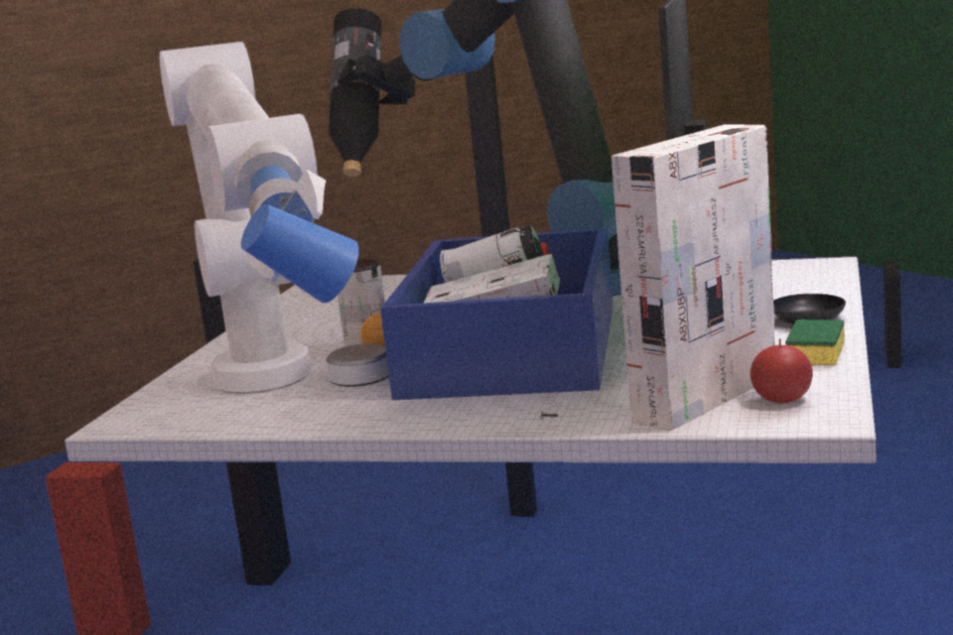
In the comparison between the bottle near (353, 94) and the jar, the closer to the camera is the jar.
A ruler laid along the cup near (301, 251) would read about 0.1 m.
